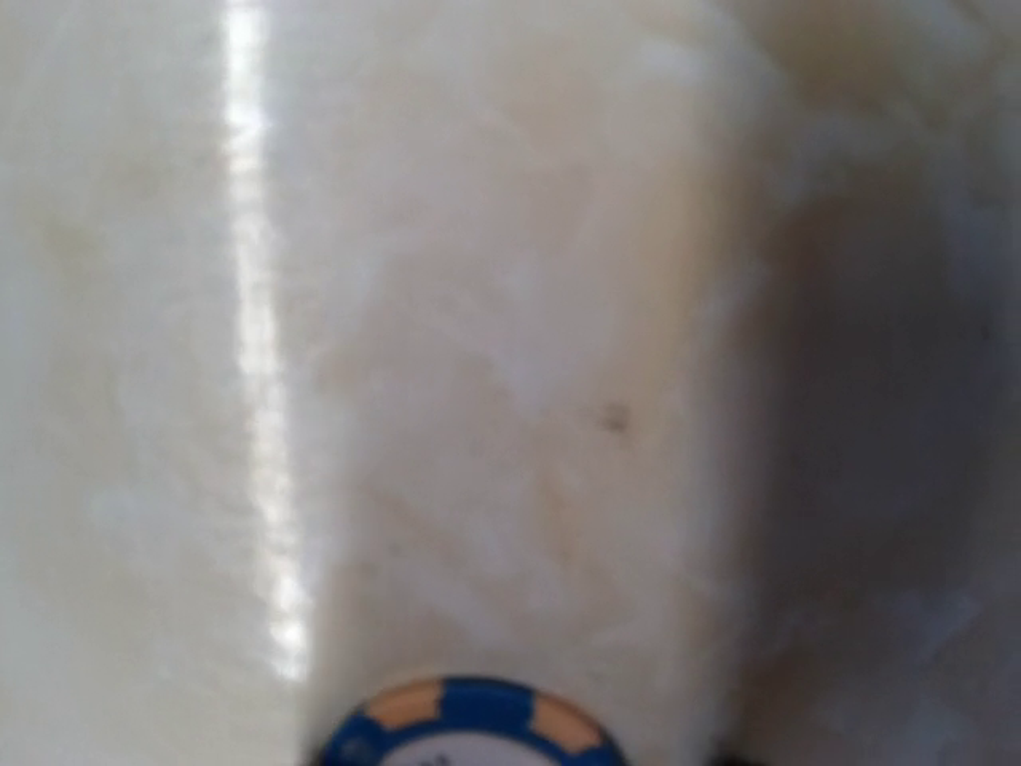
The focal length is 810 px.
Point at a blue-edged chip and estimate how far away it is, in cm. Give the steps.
Position in the image: (452, 722)
Endpoints: (345, 722), (594, 722)
Span in the image = 594 − 345 = 249 px
Physical span ≈ 3.0 cm
Distance = focal length × physical span ÷ span in the image = 810 × 3.0 ÷ 249 = 9.8 cm
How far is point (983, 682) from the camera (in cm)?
9.0
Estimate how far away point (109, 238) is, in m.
0.080
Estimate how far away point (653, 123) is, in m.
0.075
